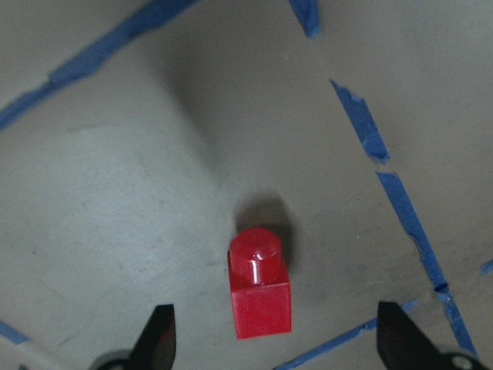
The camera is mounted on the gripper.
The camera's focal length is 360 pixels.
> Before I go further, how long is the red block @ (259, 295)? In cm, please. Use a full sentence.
End to end, the red block @ (259, 295) spans about 6.0 centimeters.
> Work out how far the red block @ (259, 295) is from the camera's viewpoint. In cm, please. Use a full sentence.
Judging by eye, the red block @ (259, 295) is 18.5 centimeters from the camera.
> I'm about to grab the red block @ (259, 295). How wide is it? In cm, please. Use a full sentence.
From the image, the width of the red block @ (259, 295) is estimated at 3.0 centimeters.
